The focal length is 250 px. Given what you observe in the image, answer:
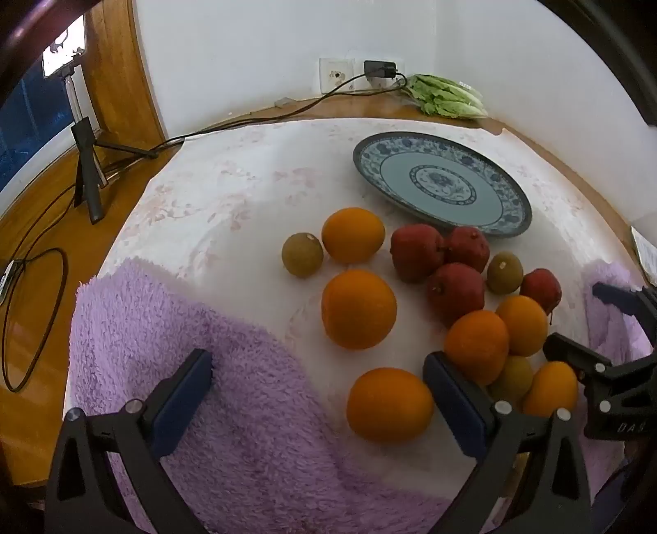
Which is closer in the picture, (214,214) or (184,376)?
(184,376)

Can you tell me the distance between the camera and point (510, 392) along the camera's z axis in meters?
0.085

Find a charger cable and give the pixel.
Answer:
(255, 119)

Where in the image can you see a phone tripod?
[86, 164]

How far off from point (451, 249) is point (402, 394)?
3.39 inches

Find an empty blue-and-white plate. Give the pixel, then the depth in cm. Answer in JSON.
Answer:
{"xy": [442, 181], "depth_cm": 20.4}

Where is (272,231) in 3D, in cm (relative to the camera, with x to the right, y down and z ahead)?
(-3.2, -3.4, 17.0)

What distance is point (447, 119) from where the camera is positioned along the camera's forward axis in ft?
1.202

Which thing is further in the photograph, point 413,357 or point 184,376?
point 413,357

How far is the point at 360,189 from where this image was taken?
0.198m

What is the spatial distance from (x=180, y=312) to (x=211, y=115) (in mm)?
421

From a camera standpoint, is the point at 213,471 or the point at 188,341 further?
the point at 188,341

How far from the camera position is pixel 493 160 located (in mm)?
253

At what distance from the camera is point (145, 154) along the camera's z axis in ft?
0.979

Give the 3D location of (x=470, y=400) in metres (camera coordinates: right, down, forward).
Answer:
(0.051, 0.040, 0.067)

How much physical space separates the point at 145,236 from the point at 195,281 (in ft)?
0.278

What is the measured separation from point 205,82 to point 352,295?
1.491 feet

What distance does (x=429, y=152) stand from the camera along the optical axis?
237mm

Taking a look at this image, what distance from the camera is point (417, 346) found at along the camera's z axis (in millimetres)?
118

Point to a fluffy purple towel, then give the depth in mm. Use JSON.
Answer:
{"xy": [253, 383], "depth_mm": 92}

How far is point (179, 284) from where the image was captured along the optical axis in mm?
145
